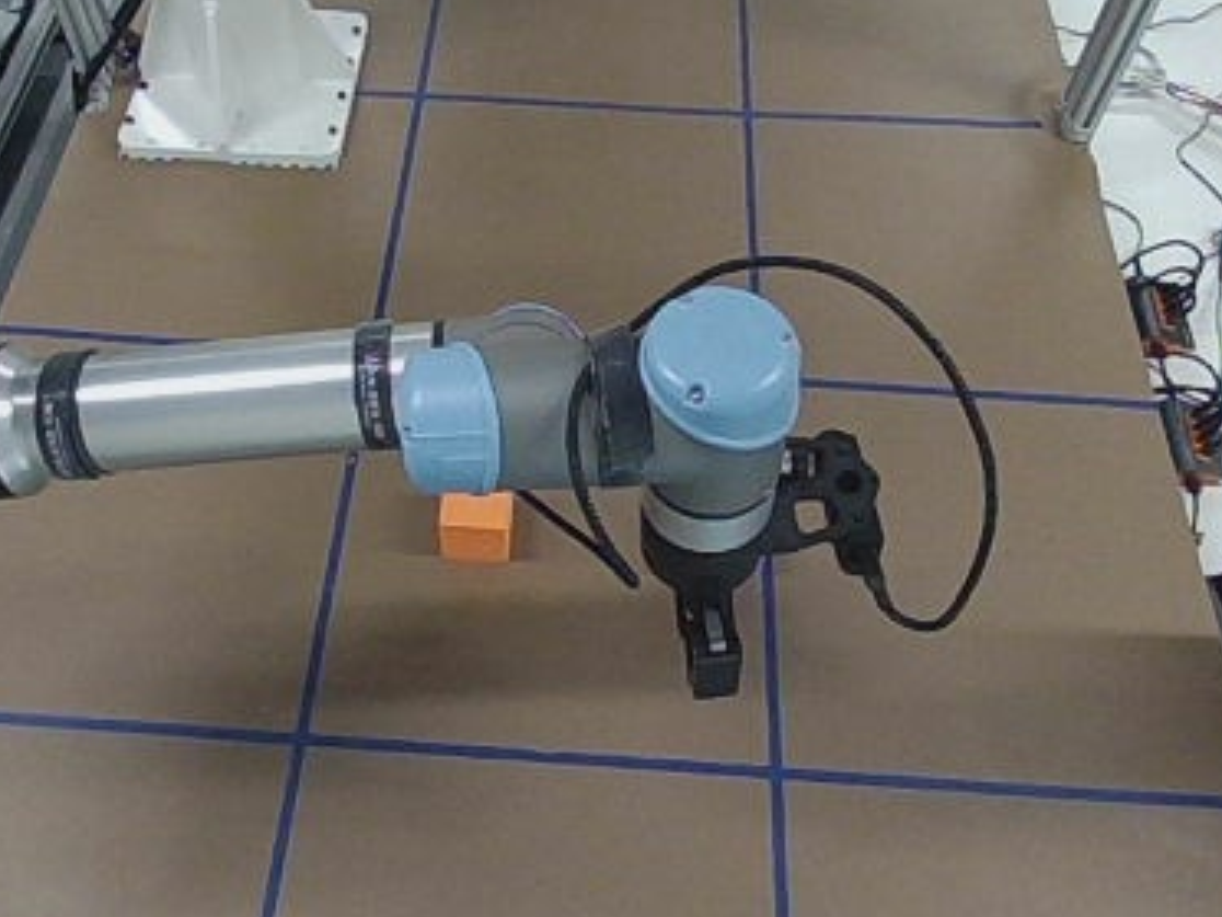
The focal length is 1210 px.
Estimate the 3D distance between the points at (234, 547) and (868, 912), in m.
0.624
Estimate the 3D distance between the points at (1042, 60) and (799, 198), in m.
0.408
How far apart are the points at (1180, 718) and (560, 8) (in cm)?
107.9
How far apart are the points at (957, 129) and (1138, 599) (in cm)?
61.6
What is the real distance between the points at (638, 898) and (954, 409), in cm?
57.3
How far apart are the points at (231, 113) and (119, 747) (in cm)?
73.4
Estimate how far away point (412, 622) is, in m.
1.083
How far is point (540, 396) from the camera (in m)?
0.576
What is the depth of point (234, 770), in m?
1.004
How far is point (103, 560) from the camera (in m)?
1.118
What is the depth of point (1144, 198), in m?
1.525
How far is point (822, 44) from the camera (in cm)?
153.3
